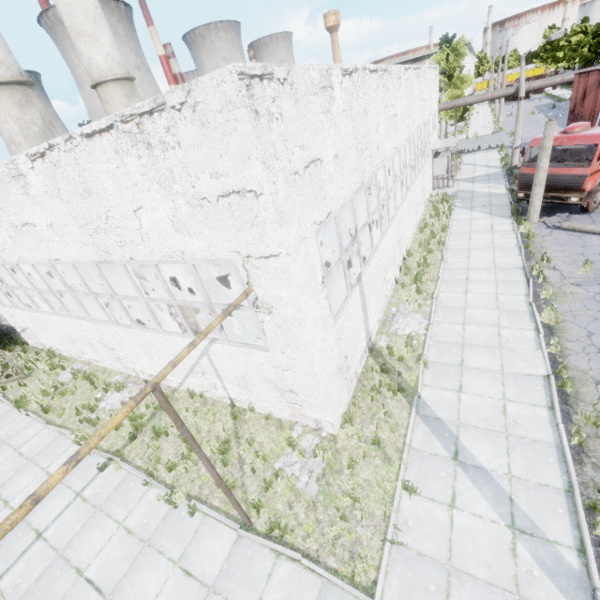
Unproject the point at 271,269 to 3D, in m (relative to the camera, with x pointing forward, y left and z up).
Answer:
(5.63, 0.54, 0.57)

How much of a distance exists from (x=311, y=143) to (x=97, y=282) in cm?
1927

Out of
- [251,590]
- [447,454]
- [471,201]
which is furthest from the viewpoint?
[471,201]

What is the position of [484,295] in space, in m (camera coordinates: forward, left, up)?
(11.34, -6.97, 0.16)

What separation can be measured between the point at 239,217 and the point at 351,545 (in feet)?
21.8

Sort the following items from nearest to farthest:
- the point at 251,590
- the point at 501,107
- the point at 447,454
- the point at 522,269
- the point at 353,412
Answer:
1. the point at 251,590
2. the point at 447,454
3. the point at 353,412
4. the point at 522,269
5. the point at 501,107

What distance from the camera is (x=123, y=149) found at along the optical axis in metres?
5.55

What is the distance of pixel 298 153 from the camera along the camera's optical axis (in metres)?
5.44

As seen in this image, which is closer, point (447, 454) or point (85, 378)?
point (447, 454)

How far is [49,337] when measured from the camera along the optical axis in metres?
14.3

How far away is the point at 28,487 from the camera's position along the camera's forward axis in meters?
8.80

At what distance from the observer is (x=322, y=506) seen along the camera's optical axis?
660 centimetres

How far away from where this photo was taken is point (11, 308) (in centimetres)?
1440

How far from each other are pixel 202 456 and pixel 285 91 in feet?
20.8

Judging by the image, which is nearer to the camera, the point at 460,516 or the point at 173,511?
the point at 460,516

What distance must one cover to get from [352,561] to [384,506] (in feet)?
3.66

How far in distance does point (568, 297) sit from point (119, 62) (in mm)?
28922

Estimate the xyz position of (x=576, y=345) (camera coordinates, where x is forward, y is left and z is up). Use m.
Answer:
(8.57, -7.89, -1.30)

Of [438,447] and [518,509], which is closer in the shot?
[518,509]

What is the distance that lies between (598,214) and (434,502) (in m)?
16.5

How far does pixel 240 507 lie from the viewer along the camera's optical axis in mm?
6223

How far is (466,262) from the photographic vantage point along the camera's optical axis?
1362 centimetres

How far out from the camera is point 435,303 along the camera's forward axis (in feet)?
38.2
